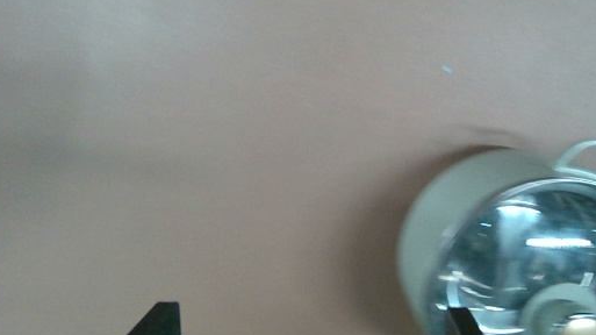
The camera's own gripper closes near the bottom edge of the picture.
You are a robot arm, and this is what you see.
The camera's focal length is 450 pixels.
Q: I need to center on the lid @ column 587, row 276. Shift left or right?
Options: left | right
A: right
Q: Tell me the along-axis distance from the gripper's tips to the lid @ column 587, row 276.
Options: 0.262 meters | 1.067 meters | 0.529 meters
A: 0.262 meters
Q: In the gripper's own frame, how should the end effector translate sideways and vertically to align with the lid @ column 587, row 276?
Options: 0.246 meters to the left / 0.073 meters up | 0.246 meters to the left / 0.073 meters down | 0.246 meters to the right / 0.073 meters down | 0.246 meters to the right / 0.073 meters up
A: 0.246 meters to the right / 0.073 meters down
